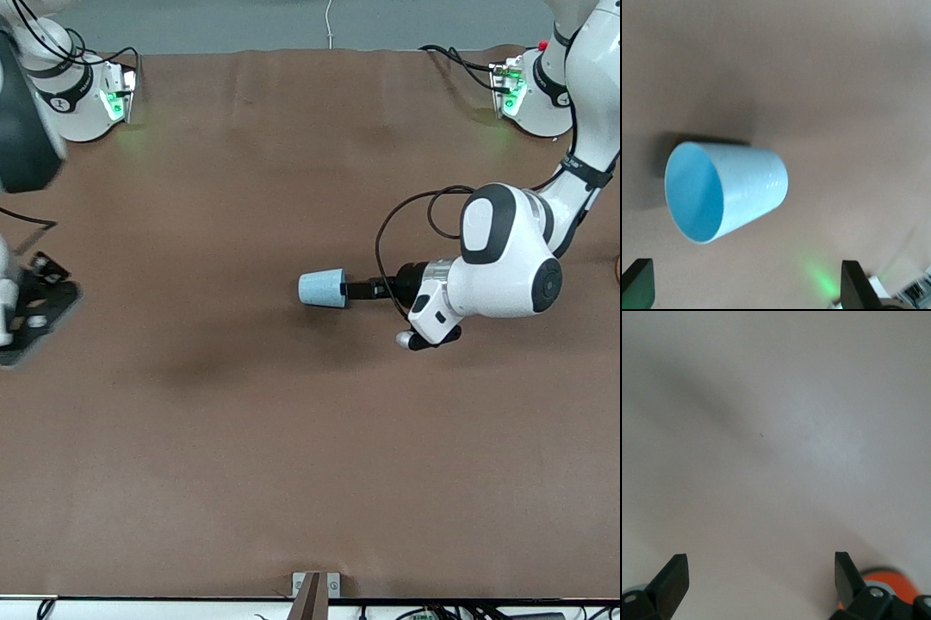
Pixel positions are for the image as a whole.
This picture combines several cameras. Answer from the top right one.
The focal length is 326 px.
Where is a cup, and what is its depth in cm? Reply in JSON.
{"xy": [725, 190], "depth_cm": 22.1}
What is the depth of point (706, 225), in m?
0.258
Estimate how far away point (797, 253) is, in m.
0.489
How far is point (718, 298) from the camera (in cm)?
42.8
